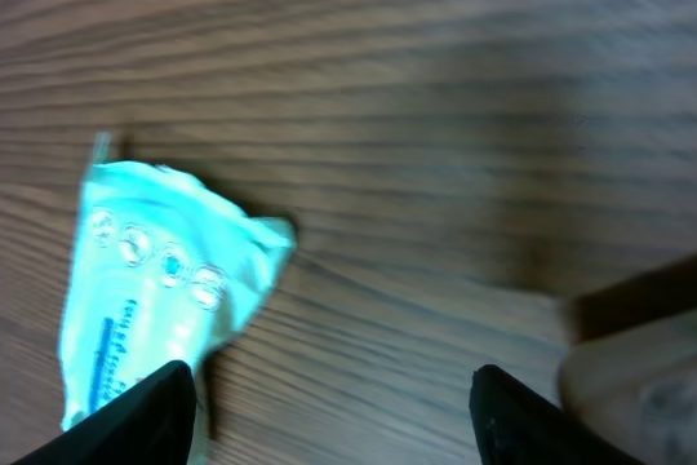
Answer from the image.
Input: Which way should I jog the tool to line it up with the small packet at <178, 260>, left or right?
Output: Left, that's it.
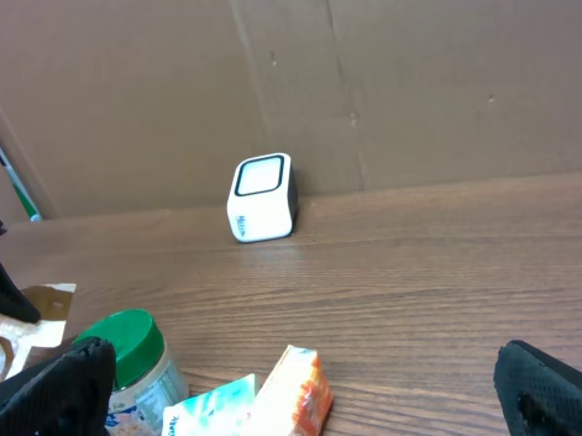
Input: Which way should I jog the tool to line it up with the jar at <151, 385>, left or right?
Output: Left, that's it.
